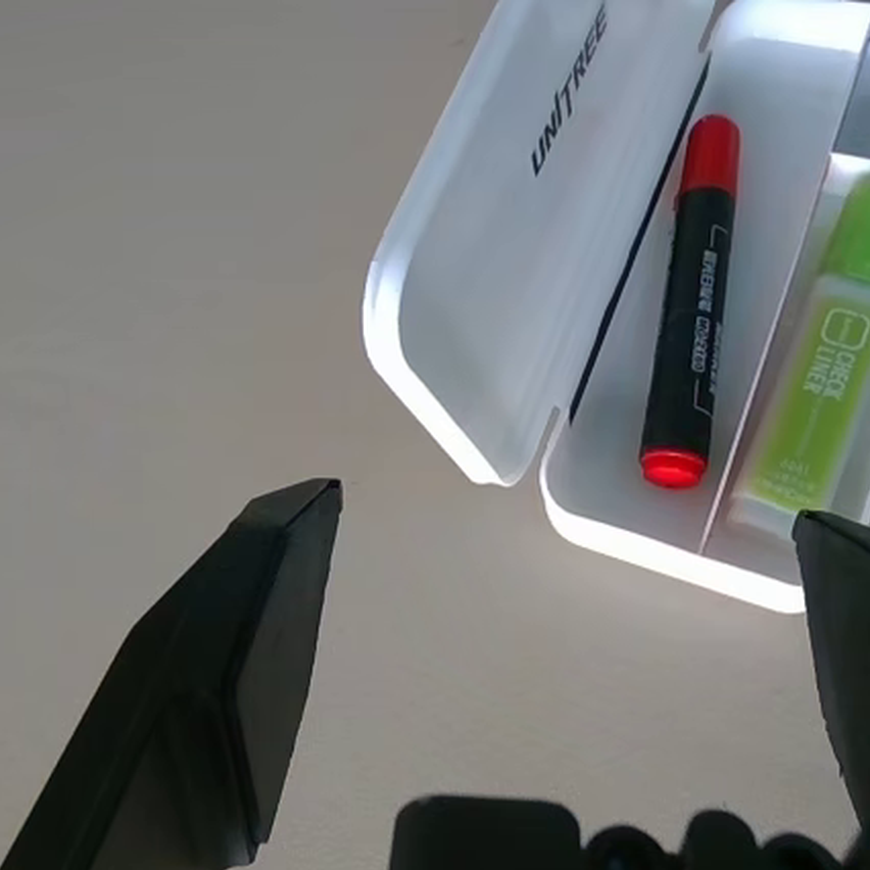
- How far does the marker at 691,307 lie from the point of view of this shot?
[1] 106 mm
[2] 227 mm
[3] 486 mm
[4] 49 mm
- [2] 227 mm
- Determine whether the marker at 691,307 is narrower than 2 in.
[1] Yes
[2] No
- [1] Yes
